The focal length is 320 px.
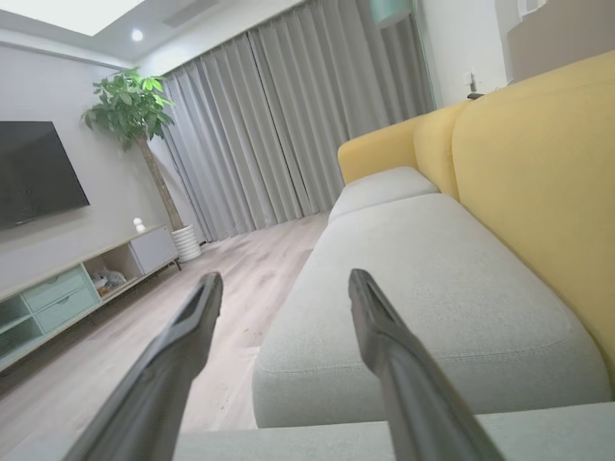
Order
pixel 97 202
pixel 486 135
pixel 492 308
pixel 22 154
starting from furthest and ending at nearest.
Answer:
pixel 97 202 > pixel 22 154 > pixel 486 135 > pixel 492 308

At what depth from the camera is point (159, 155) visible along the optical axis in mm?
3687

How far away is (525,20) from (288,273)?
62.22 inches

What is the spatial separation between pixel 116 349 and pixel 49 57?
105.05 inches

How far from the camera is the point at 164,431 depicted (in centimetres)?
6.0

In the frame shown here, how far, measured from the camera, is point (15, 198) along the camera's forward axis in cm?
196.5

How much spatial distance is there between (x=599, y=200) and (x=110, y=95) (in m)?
3.68

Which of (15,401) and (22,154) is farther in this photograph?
(22,154)

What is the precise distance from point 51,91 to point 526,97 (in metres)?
3.36

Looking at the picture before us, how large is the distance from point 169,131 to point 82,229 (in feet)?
5.83

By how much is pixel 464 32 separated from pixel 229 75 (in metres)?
2.46

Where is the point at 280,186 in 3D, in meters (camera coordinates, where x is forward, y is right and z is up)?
(3.704, -0.315, 0.514)

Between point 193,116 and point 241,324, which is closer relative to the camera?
point 241,324

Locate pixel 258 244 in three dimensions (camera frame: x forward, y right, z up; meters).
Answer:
(3.075, -0.485, -0.142)

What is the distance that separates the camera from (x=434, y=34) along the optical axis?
2.51 m

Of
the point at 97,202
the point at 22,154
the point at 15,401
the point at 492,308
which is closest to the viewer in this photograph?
the point at 492,308

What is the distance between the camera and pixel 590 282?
48.0 cm

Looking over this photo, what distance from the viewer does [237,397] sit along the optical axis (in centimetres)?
100.0

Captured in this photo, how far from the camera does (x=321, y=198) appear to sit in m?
3.65

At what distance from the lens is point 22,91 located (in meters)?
2.31

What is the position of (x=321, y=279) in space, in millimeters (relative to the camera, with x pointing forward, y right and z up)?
(818, 37, -128)

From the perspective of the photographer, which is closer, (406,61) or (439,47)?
(439,47)

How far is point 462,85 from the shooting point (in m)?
2.11
